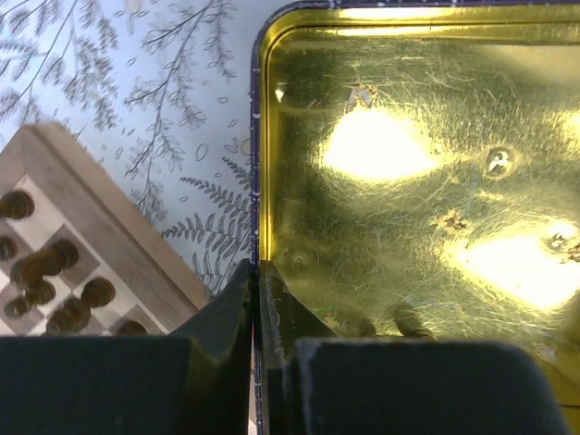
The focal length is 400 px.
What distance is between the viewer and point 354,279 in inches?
7.65

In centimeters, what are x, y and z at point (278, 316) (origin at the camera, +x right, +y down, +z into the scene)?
(-0.3, 2.2, 9.1)

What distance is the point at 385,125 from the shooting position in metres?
0.172

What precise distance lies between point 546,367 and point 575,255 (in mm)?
58

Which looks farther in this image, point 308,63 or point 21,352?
point 308,63

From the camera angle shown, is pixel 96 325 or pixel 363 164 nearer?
pixel 363 164

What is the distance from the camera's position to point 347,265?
7.56 inches

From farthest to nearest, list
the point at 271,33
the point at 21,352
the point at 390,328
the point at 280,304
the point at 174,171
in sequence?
the point at 174,171 > the point at 390,328 > the point at 271,33 > the point at 280,304 > the point at 21,352

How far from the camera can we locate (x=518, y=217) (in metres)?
0.184

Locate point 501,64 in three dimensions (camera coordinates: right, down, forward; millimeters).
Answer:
(83, -60, 163)

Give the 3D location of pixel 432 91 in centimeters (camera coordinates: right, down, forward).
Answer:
(5.7, -5.1, 16.7)

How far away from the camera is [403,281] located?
194mm

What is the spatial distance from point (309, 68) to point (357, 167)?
0.152ft

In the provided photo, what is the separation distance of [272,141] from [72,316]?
0.433 feet

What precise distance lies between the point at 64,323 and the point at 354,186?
155 mm

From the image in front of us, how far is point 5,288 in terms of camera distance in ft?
0.766

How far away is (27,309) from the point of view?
211 millimetres

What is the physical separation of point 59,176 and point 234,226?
0.098 metres

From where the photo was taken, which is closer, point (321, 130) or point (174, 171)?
point (321, 130)

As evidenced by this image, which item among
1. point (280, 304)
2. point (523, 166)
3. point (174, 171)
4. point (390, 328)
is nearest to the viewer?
point (280, 304)

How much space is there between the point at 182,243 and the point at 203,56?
105 millimetres

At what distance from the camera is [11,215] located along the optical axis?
203 millimetres

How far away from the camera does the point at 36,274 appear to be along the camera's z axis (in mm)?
191
